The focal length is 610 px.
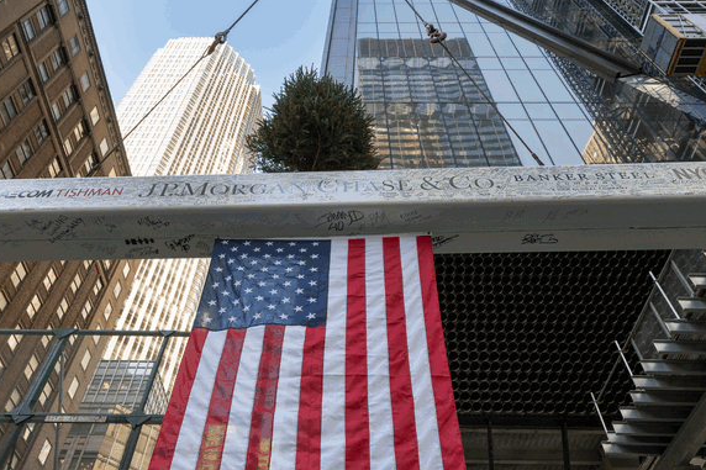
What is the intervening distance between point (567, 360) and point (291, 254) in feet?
37.7

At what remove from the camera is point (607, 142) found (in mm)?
19323

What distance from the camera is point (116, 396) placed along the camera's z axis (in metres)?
9.93

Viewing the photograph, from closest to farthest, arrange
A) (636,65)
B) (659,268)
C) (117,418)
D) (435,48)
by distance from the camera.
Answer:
(117,418), (659,268), (636,65), (435,48)

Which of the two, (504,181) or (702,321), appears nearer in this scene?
(504,181)

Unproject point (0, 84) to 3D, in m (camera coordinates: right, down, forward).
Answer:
(-21.58, -9.07, 37.09)

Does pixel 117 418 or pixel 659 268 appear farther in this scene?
pixel 659 268

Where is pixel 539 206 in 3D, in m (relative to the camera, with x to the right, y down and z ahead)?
(1.79, -0.25, 5.97)

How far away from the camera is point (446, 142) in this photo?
1995 centimetres

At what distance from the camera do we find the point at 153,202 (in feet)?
19.8

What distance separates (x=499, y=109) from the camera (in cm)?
2130

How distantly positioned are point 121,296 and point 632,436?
5360 cm

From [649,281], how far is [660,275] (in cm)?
81

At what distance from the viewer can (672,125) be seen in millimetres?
17365

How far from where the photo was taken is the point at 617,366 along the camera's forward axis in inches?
600

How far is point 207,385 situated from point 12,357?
9.23 m

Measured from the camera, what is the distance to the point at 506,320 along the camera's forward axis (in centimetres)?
1502

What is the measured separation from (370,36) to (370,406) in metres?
25.0

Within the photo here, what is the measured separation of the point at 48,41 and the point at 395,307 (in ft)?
149

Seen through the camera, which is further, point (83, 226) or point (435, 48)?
point (435, 48)

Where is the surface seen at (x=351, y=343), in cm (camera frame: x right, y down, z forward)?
(-2, 95, 521)

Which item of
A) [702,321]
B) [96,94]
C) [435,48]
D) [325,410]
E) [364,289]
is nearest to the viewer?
[325,410]

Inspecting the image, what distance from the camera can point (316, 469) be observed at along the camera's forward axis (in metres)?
4.29
